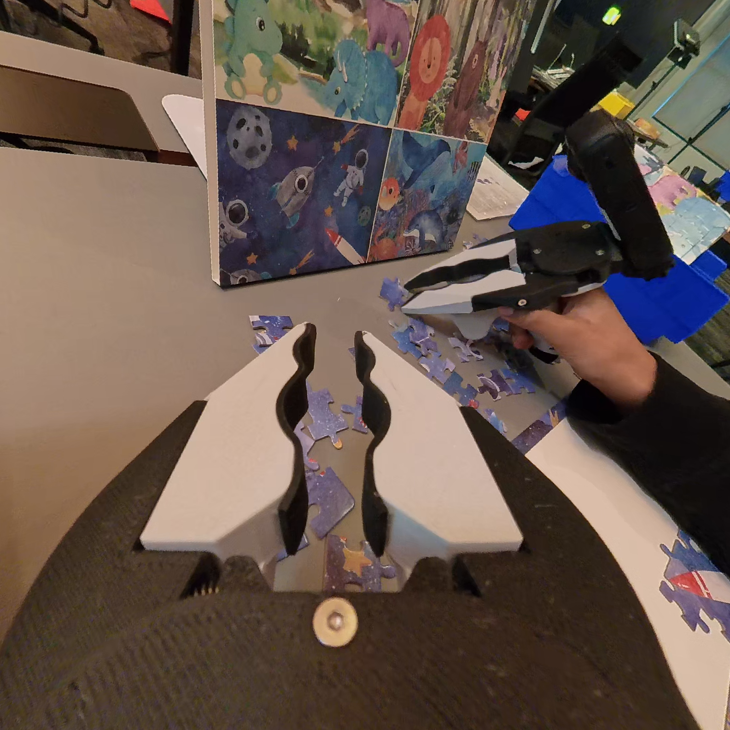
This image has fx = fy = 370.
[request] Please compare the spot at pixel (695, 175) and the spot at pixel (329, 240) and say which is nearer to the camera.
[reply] the spot at pixel (329, 240)
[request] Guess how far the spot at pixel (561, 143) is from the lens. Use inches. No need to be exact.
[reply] around 89 inches
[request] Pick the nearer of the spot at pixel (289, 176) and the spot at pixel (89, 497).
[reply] the spot at pixel (89, 497)
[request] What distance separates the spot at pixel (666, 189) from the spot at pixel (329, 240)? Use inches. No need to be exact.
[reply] around 26 inches
